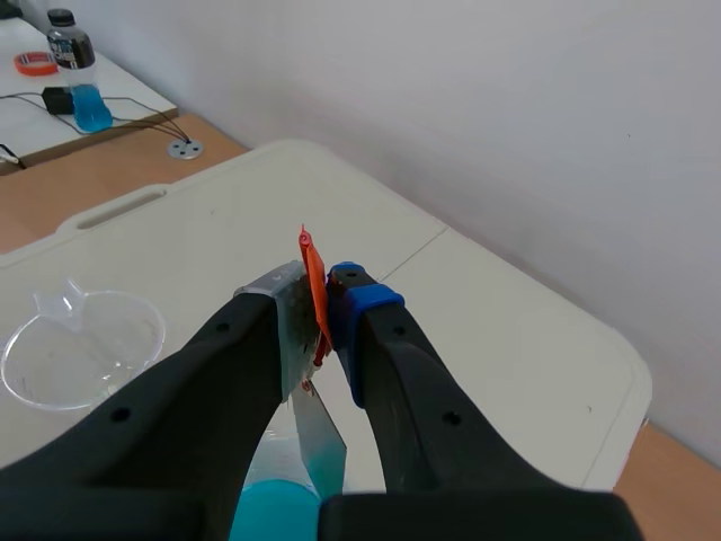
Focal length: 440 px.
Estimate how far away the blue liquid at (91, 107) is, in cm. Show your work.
Real size ≈ 9.1 cm
Edges: (89, 84), (94, 130)
Size in the image = √((94 - 89)² + (130 - 84)²) = 46 px
Distance = focal length · real size / size in the image = 440 · 9.1 / 46 = 87.0 cm
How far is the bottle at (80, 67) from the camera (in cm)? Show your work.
Real size ≈ 6.6 cm
Edges: (63, 74), (94, 63)
Size in the image = √((94 - 63)² + (74 - 63)²) = 33 px
Distance = focal length · real size / size in the image = 440 · 6.6 / 33 = 88.0 cm
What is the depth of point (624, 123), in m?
0.49
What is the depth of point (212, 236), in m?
0.48
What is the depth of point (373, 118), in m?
0.71
